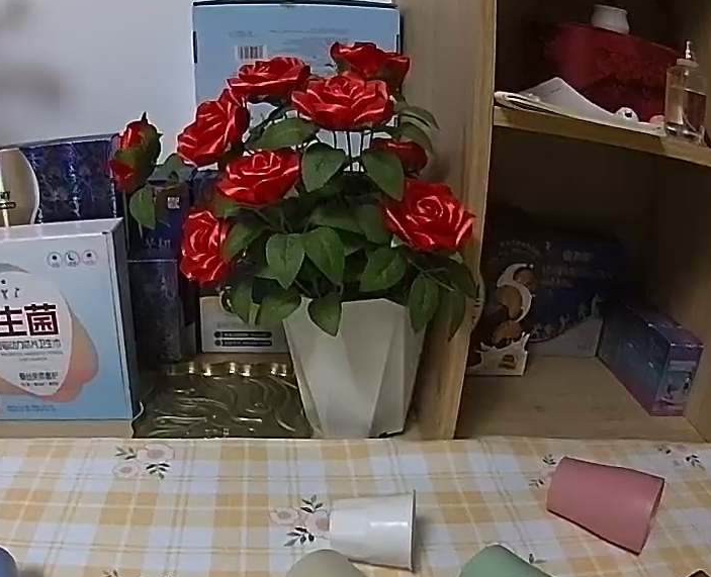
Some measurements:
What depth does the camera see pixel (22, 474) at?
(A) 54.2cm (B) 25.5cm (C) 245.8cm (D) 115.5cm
(A) 54.2cm

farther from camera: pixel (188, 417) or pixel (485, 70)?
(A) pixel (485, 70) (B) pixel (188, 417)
(B) pixel (188, 417)

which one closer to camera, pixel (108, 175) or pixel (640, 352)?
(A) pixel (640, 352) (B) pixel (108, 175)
(B) pixel (108, 175)

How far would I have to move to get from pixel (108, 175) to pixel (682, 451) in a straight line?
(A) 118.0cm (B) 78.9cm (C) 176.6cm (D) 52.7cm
(B) 78.9cm

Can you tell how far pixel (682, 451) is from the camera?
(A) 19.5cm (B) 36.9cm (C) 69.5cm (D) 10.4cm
(C) 69.5cm

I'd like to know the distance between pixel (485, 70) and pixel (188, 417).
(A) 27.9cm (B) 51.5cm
(B) 51.5cm

